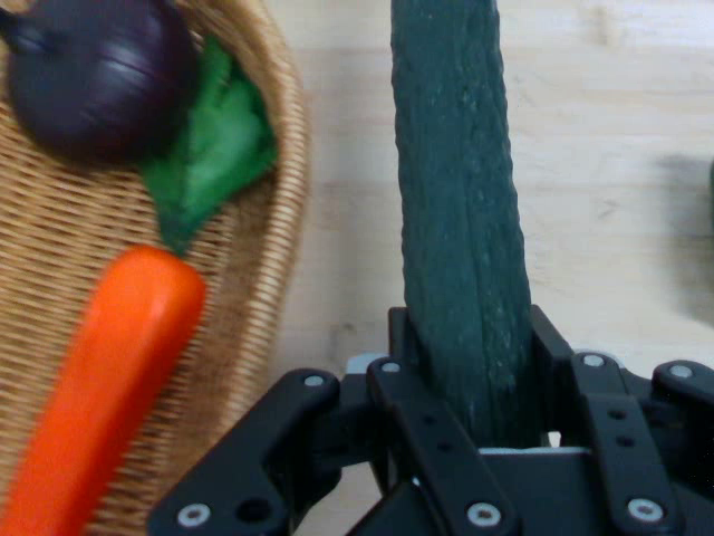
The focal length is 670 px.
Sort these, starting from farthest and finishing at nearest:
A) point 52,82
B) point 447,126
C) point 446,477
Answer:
1. point 52,82
2. point 447,126
3. point 446,477

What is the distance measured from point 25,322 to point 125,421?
7.7cm

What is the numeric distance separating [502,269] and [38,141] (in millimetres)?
212

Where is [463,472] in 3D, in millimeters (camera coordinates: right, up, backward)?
(16, -31, -103)

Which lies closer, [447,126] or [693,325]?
[447,126]

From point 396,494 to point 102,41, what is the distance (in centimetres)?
23.5

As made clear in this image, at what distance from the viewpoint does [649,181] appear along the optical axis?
31.2cm

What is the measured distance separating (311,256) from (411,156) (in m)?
0.140

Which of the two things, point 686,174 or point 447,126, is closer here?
point 447,126

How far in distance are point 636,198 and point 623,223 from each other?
0.047 feet

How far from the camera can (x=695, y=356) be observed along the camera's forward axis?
0.286 metres

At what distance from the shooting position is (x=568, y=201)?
1.024 feet

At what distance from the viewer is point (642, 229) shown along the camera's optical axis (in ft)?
1.001

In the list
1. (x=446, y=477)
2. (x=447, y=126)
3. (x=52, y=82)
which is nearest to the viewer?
(x=446, y=477)

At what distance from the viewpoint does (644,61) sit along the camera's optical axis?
0.333m

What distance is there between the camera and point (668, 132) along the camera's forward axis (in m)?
0.319

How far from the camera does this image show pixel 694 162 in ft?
1.029

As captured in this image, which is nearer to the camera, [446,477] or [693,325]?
[446,477]

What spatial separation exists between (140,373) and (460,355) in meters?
0.150

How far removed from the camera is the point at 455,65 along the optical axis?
180mm

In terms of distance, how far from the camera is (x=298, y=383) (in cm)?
14.4

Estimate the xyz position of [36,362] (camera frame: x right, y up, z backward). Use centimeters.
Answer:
(-14.0, -4.2, -29.8)

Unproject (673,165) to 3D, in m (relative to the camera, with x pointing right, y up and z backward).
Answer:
(0.145, 0.047, -0.314)
